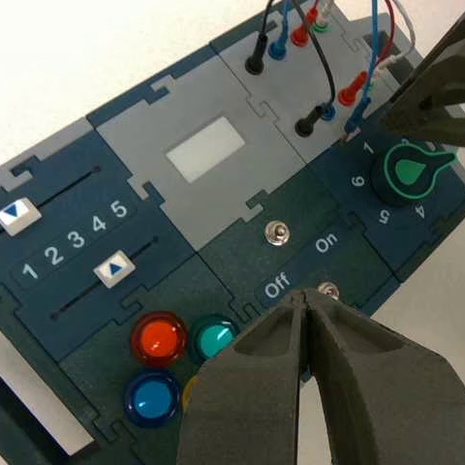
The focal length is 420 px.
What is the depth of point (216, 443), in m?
0.068
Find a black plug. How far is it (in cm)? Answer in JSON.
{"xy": [255, 60], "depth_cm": 29.0}
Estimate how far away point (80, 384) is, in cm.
23.3
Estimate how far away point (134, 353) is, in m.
0.241
